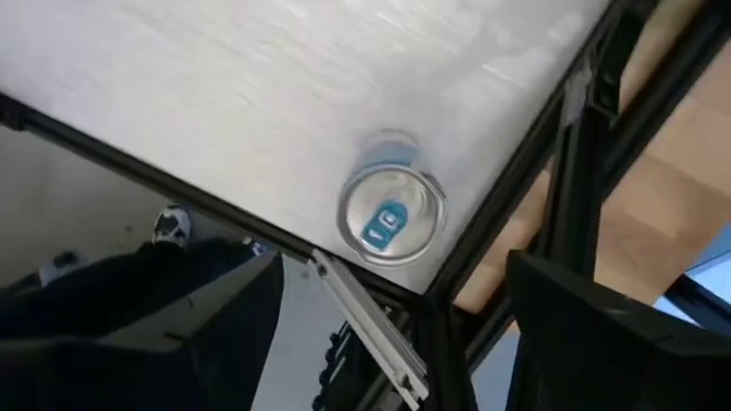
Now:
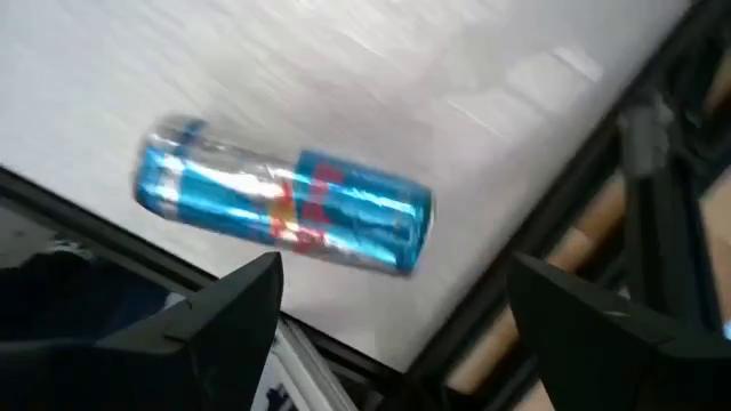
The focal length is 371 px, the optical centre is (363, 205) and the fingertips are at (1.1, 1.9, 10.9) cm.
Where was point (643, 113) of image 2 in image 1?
[578, 77]
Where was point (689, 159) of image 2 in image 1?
[598, 109]
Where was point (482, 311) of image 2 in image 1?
[475, 241]
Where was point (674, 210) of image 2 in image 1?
[579, 154]
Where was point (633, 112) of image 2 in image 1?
[574, 77]
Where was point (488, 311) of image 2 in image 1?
[479, 242]
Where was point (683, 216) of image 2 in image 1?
[586, 160]
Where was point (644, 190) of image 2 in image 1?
[566, 137]
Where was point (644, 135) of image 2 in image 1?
[575, 94]
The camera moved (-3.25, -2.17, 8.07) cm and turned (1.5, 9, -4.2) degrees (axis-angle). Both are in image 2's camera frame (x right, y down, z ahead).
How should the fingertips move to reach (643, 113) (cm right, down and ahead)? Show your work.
In image 1: (578, 77)
Lens distortion: small
Corrected for the turn = (578, 77) rotated by (-1.5, -9, 4.2) degrees = (512, 109)
Disparity in x = 512 - 643 = -131 px
Pixels from centre = 512 - 363 = 149 px
Depth = (focal length · move right - pixels from centre · move ahead) / disparity = (371 · (-3.25) - 149 · 8.07) / (-131) = (-1205.75 - 1202.43) / (-131) = -2408.18 / (-131) = 18.4 cm
Right of the camera ≈ 14.1 cm
Down from the camera ≈ -4.6 cm
From the fingertips = (right, down, depth) - fingertips = (14.1, -4.6, 18.4) - (1.1, 1.9, 10.9) = (13.0, -6.5, 7.5) cm
Would closing now pinch that exact spot? no
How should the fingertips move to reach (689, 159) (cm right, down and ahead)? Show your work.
In image 1: (598, 109)
Lens distortion: small
Corrected for the turn = (598, 109) rotated by (-1.5, -9, 4.2) degrees = (527, 141)
Disparity in x = 527 - 689 = -162 px
Pixels from centre = 527 - 363 = 164 px
Depth = (focal length · move right - pixels from centre · move ahead) / disparity = (371 · (-3.25) - 164 · 8.07) / (-162) = (-1205.75 - 1323.48) / (-162) = -2529.23 / (-162) = 15.6 cm
Right of the camera ≈ 13.9 cm
Down from the camera ≈ -2.0 cm
From the fingertips = (right, down, depth) - fingertips = (13.9, -2.0, 15.6) - (1.1, 1.9, 10.9) = (12.8, -3.9, 4.7) cm
Would closing now pinch that exact spot? no
